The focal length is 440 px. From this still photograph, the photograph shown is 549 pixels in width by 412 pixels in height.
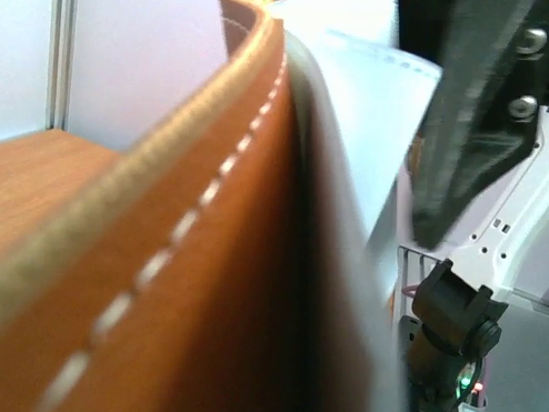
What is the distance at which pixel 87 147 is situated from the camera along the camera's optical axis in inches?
32.69

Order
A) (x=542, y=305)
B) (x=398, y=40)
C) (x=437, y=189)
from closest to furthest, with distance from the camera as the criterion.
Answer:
(x=437, y=189) < (x=398, y=40) < (x=542, y=305)

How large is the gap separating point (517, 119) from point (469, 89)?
4.3 centimetres

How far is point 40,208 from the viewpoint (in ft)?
2.05

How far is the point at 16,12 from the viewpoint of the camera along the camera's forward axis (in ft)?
2.38

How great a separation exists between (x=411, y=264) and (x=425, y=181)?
0.70 m

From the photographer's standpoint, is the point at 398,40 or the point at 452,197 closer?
the point at 452,197

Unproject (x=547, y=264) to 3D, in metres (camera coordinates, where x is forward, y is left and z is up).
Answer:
(0.724, -0.470, -0.102)

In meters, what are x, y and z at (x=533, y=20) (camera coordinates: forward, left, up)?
(0.105, -0.066, 0.047)

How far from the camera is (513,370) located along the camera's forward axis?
1.864ft

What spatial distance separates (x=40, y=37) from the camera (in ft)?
2.59

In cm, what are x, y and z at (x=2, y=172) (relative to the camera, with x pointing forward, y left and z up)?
(67.9, 41.4, 5.1)

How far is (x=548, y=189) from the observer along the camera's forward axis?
40.4cm

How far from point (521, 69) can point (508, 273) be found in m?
0.35

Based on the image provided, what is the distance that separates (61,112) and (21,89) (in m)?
0.09

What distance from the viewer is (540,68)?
4.82 inches

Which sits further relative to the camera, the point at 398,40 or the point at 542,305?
the point at 542,305

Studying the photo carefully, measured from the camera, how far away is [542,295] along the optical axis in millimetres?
743

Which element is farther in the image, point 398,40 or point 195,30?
point 195,30

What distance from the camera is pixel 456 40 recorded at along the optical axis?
0.10m

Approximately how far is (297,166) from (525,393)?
603 mm

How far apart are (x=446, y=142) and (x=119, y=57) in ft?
2.71

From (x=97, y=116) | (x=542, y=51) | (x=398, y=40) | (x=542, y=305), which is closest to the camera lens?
(x=542, y=51)
